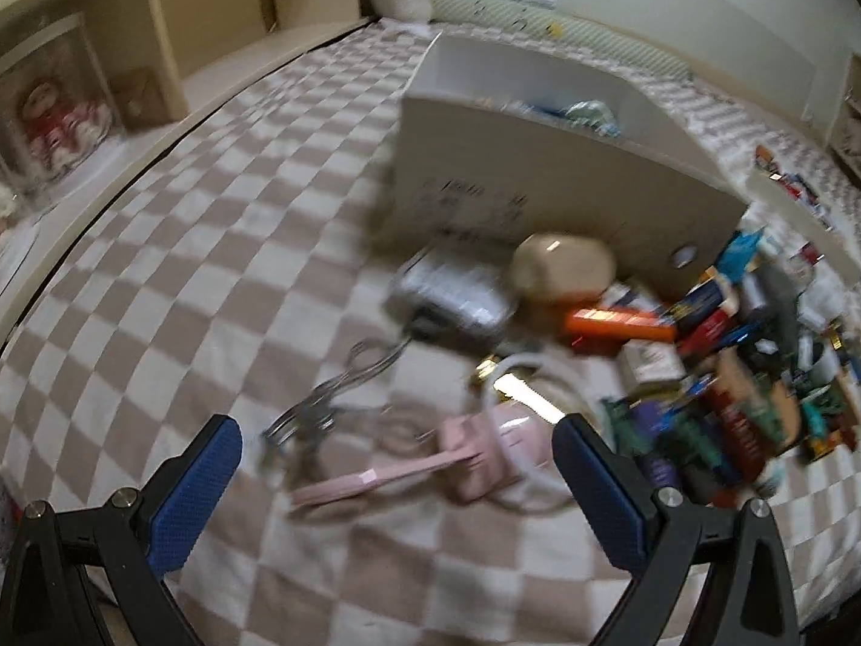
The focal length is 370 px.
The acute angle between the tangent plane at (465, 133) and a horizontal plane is 89°.
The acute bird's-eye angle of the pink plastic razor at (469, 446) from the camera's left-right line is 11°.
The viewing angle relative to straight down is 37°.
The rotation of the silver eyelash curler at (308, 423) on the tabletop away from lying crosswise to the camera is 56°.
